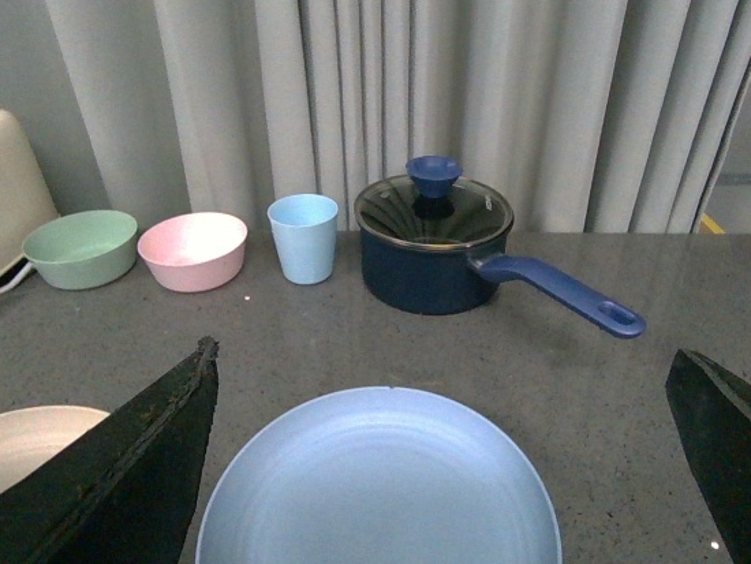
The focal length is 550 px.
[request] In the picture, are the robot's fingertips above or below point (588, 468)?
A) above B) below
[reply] A
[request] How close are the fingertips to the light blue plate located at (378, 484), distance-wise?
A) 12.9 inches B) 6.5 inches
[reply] A
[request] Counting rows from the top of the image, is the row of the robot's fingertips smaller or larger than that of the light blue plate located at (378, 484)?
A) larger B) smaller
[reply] B
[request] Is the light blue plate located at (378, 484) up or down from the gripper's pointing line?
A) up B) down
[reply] B
